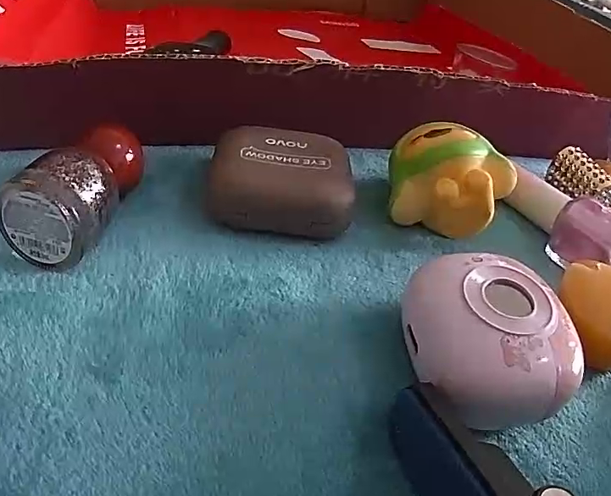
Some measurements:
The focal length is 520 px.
Query: distance from camera to the open cardboard box located at (264,106)? Reply in plain English.
Result: Somewhere near 192 mm.
Query: Can you tell how far the pink nail polish bottle located at (590,232) is from the camera? Reply in plain English.
Result: 173 mm or so.
Query: At what distance from the camera does the brown eyeshadow case located at (278,190) appear? Reply in plain English.
Result: Close to 157 mm.
Query: What's the camera's distance to the yellow-green toy located at (443,186)? Reply in plain English.
Result: Roughly 163 mm.
Query: If I'm looking through this camera, how far away is the glitter jar located at (58,212)? Reply in plain English.
Result: It's roughly 125 mm from the lens.
Query: Is the pink oval case located at (493,347) less than 59 mm out from the lens? Write 1 for yes and 0 for no.
Result: 0
